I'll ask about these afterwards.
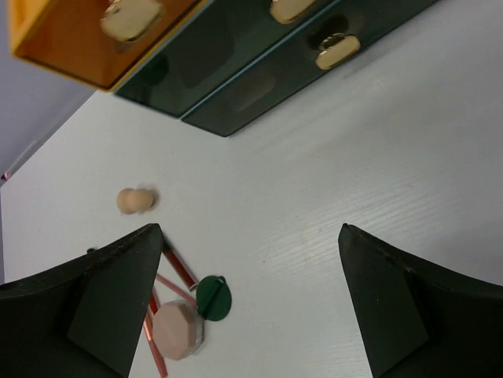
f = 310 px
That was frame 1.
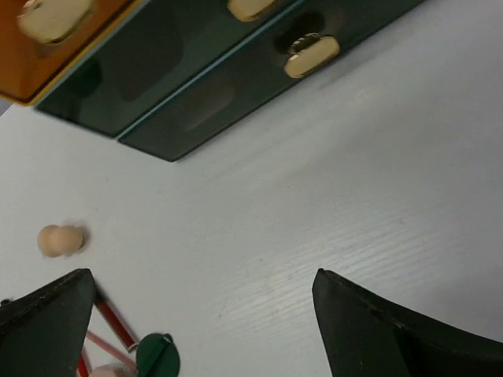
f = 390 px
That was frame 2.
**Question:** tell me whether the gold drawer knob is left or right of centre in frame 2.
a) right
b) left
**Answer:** b) left

